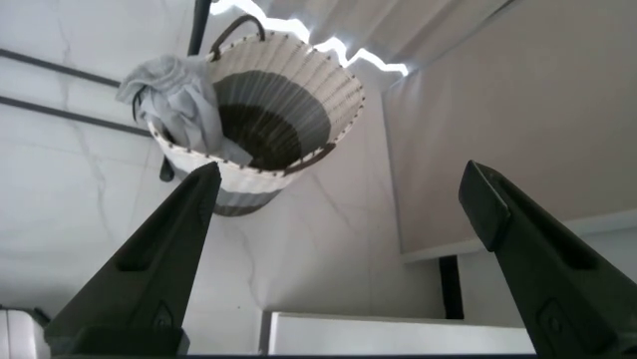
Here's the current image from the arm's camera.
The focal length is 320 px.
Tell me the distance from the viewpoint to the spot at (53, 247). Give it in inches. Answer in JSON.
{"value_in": 31.8}
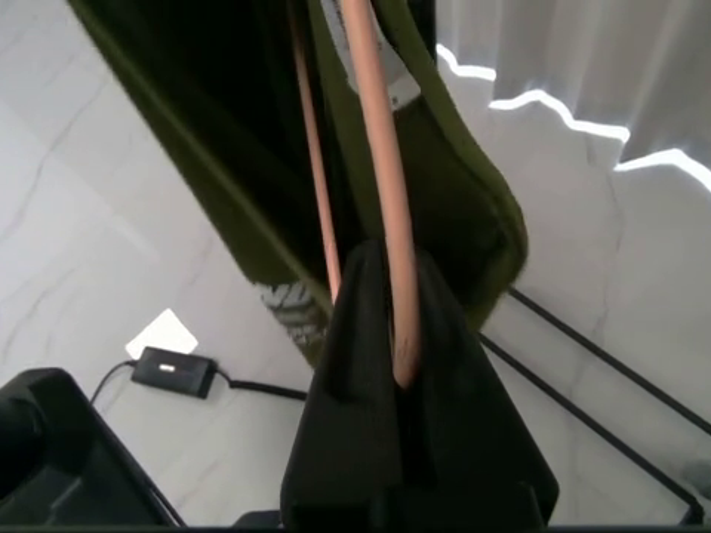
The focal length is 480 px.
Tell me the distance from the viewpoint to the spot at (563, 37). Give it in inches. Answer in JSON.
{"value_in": 48.2}
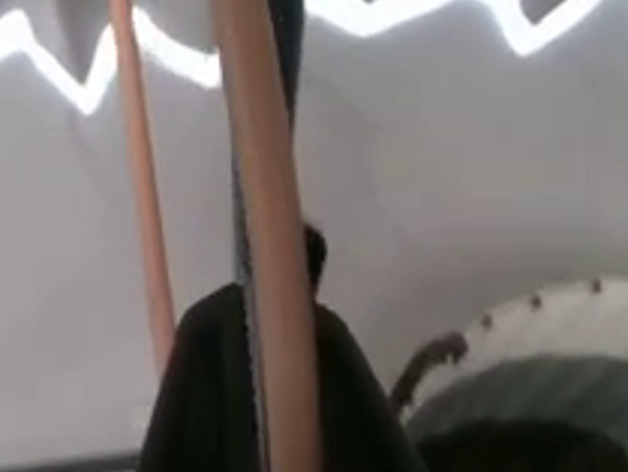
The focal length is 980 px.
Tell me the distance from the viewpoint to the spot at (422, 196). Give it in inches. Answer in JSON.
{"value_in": 48.1}
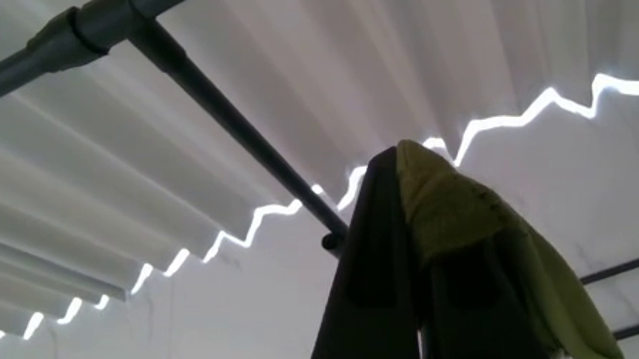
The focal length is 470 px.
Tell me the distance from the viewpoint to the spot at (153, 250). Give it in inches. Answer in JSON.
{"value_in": 66.0}
